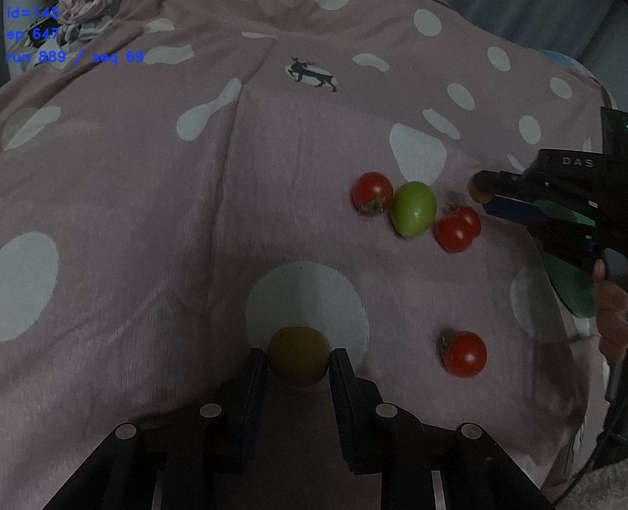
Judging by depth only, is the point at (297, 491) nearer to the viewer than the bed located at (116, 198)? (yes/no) yes
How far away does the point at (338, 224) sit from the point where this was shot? 7 inches
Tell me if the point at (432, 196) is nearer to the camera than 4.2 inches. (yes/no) no
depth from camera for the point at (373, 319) 6 inches
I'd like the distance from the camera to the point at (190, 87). 9 inches
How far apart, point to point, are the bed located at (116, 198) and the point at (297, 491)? 7 inches
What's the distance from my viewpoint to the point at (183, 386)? 3 inches
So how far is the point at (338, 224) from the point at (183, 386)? 5 inches
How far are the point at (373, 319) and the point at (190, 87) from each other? 10 inches
